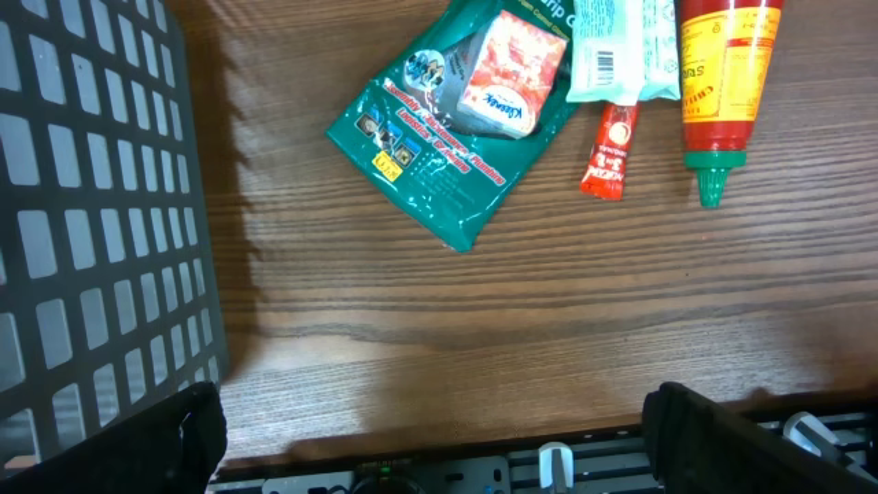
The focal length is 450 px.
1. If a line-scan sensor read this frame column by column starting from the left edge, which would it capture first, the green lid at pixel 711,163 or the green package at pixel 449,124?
the green package
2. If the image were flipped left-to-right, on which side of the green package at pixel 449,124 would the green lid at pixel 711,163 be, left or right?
left
